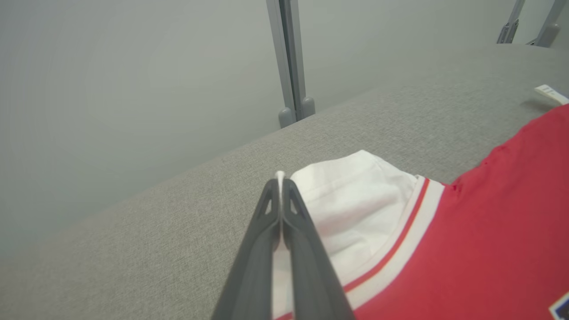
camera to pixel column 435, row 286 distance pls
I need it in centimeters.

12.0 centimeters

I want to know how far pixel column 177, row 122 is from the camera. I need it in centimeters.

45.9 centimeters

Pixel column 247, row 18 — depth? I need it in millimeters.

416 millimeters

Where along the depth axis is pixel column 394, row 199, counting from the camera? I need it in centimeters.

15.5 centimeters

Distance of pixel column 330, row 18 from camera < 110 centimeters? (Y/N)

Y

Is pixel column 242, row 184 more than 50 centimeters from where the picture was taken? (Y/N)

N

